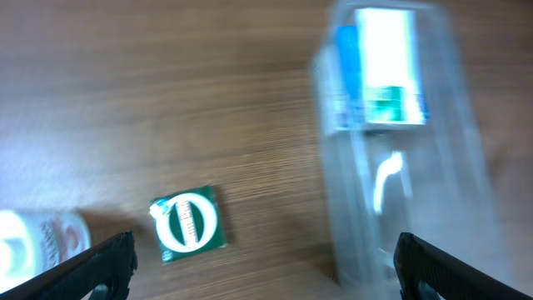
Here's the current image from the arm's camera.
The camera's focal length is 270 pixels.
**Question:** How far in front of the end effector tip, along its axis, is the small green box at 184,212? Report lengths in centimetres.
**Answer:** 14.3

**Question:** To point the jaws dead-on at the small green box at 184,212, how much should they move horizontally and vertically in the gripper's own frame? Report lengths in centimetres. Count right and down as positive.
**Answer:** (-8.2, 10.0)

